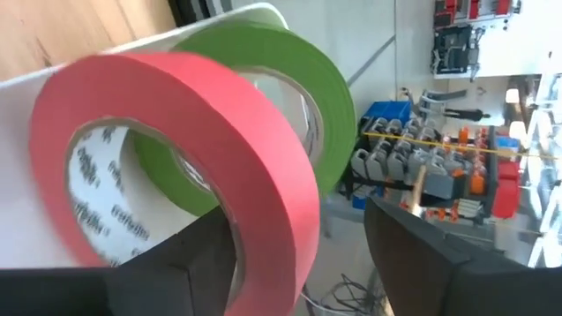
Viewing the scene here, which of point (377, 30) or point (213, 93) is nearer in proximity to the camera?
point (213, 93)

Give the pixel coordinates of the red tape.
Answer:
[175,158]

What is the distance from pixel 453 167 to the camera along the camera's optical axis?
7.270 feet

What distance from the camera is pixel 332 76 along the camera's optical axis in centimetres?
14.5

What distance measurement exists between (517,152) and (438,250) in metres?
2.944

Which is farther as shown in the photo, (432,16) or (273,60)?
(432,16)

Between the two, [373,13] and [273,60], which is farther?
[373,13]

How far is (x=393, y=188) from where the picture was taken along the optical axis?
2.536 m

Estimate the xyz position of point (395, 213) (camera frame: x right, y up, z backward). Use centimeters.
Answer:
(3.6, -1.7, -8.9)

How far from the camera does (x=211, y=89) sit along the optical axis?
7.9cm

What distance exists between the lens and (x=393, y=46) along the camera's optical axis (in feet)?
12.237

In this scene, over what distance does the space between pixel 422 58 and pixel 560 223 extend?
3.039 metres

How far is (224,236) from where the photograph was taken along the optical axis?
8.1cm

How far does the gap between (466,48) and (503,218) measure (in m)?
3.644

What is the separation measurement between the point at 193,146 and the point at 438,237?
2.73 inches

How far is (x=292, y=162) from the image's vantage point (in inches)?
3.47

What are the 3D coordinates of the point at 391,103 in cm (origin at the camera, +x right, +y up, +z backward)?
(129.0, 63.4, -335.0)

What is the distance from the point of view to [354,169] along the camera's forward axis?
109.63 inches
